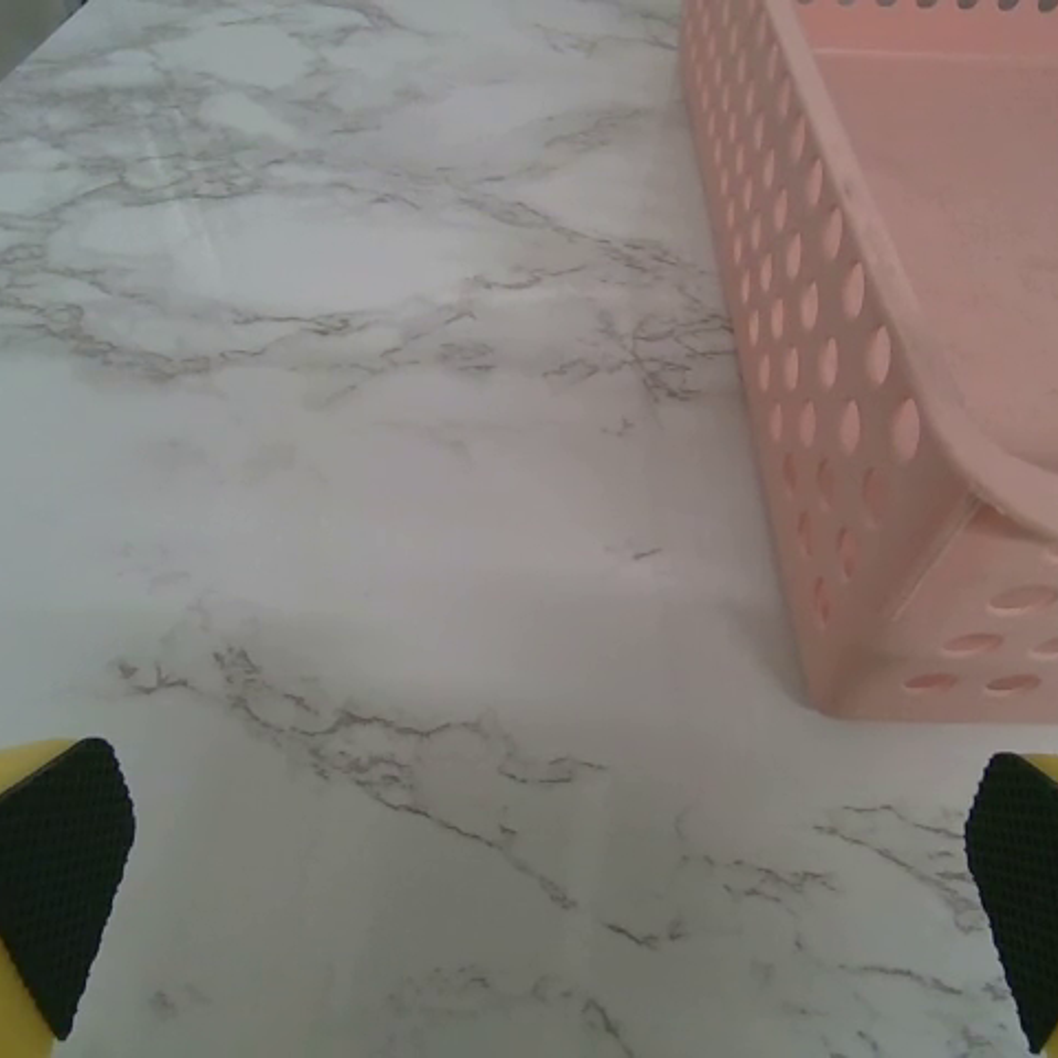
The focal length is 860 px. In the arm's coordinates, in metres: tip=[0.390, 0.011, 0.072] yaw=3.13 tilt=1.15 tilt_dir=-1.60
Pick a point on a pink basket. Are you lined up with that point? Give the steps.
Pink basket: pixel (977, 199)
Where the gripper would land if lowered vertically: (533, 924)
Error right in the image ≈ 0.133 m
Error up in the image ≈ 0.210 m
Image right, in the arm's axes = (cos(yaw), sin(yaw)) = (cos(3.13), sin(3.13)) = (-1.000, 0.012)
Image up, in the arm's axes = (-sin(yaw), cos(yaw)) = (-0.012, -1.000)
Move = error right × image right + error up × image up = 0.133 × (-1.000, 0.012) + 0.210 × (-0.012, -1.000) = (-0.136, -0.208) m
New position = tip + move = (0.390, 0.011) + (-0.136, -0.208) = (0.254, -0.197) m
Length of the move = √((-0.136)² + (-0.208)²) = 0.249 m
Lined up (within 0.02 m)? 0.249 ≥ 0.02, so no
